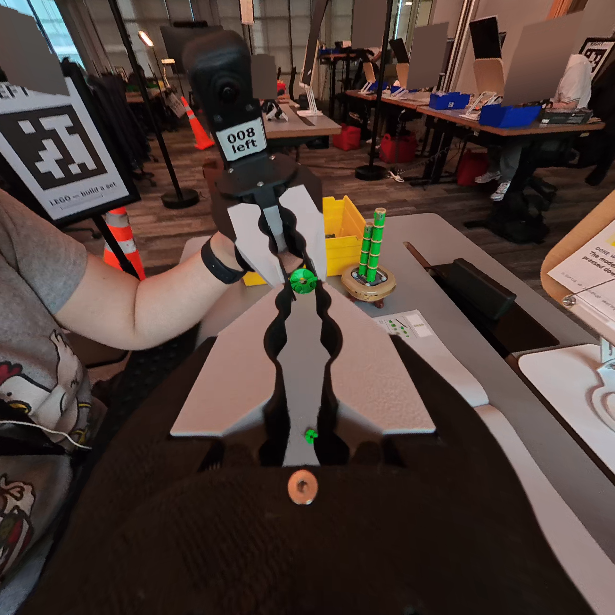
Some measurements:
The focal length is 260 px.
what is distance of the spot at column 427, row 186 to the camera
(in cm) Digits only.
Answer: 294.0
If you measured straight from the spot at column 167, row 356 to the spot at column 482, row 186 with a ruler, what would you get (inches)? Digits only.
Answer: 140.2
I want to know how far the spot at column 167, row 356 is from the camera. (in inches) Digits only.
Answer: 16.1
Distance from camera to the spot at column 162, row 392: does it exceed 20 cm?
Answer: Nope
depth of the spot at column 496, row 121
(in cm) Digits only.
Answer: 170.2
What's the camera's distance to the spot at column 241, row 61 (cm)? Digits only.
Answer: 17.1
